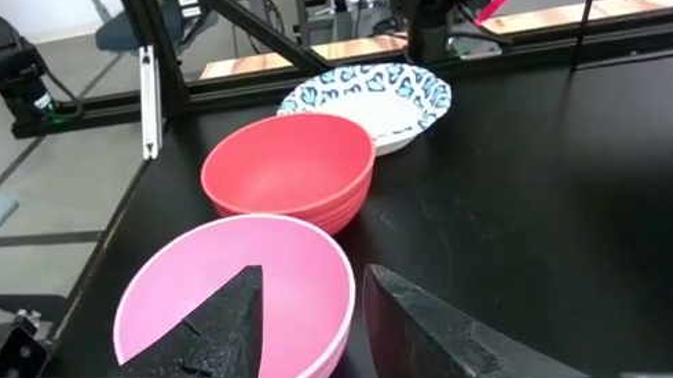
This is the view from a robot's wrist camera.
How far is the red bowl at column 288, row 168 laterally from where the fingertips are in cm? Use signs: + is right. Answer: -0.4
What's the distance from the claw tips to the pink bowl at column 266, row 241 in cm? Answer: 22.3
How far forward of the tool tip is the red bowl at column 288, row 168, along the tool axis in cm? Answer: 34.1
